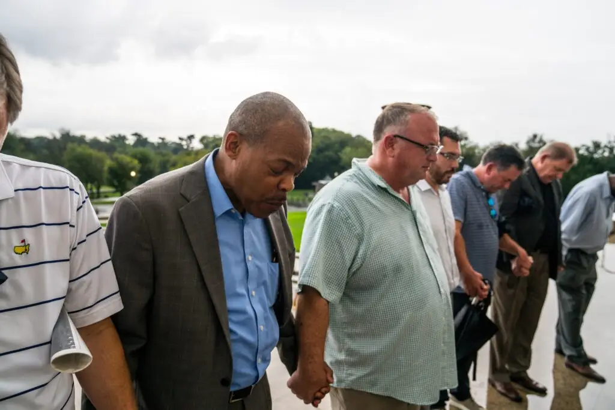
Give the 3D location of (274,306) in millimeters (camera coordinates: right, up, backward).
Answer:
(-134, -409, -1703)

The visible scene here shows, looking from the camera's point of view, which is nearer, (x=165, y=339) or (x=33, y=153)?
(x=165, y=339)

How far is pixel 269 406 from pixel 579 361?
3.92 m

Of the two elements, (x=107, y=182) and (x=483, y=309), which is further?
(x=107, y=182)

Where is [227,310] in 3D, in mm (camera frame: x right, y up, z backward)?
(-265, -352, -1407)

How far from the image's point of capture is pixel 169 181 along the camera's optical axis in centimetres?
141

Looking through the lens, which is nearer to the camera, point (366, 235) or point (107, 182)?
point (366, 235)

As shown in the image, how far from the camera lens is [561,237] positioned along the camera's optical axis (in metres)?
4.38

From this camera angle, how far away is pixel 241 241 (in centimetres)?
151

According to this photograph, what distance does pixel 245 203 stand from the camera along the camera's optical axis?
4.84 feet

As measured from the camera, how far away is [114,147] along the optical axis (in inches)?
874

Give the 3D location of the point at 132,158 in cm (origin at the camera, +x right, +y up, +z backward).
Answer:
(-805, 215, -1942)

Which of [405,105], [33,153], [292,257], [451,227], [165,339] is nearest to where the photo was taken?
[165,339]

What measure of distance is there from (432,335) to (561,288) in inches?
129

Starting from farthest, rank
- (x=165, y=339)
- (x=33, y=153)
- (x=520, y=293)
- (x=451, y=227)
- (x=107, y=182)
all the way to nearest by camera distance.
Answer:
(x=107, y=182) > (x=33, y=153) > (x=520, y=293) > (x=451, y=227) > (x=165, y=339)

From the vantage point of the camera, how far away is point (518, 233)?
3771 mm

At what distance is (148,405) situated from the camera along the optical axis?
142 centimetres

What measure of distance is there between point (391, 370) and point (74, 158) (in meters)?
21.2

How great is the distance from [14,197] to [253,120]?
27.9 inches

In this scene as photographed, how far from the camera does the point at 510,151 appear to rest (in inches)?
136

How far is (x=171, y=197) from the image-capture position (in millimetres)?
1368

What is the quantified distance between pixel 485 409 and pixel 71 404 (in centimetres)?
330

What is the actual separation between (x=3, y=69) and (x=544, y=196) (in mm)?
4159
